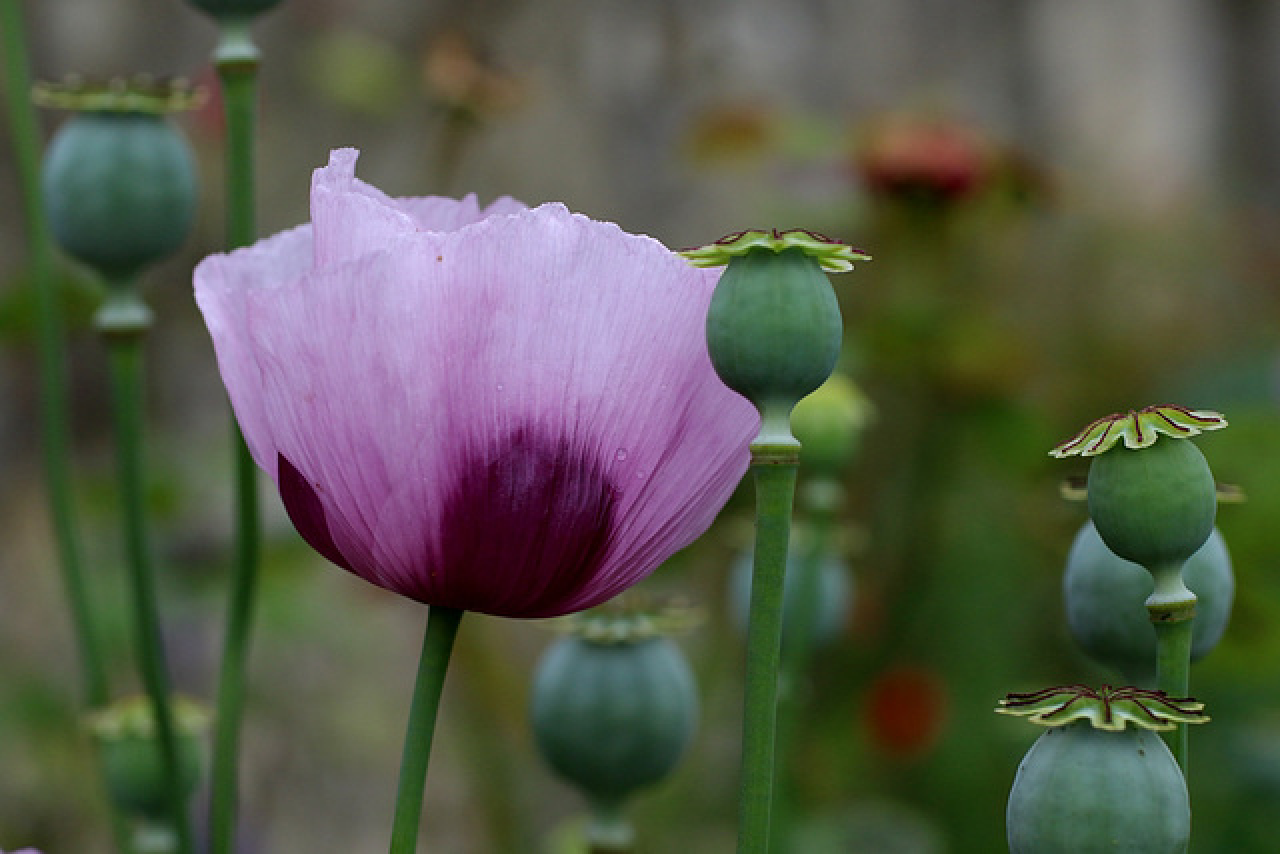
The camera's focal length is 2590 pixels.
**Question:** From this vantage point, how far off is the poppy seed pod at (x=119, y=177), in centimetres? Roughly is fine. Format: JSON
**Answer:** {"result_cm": 53}

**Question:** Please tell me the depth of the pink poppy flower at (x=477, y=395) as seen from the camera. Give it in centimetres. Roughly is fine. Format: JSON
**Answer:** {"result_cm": 39}

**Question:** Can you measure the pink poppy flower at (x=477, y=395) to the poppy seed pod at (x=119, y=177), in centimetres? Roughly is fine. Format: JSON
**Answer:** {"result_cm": 17}

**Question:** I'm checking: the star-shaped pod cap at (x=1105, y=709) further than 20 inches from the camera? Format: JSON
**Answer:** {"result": false}

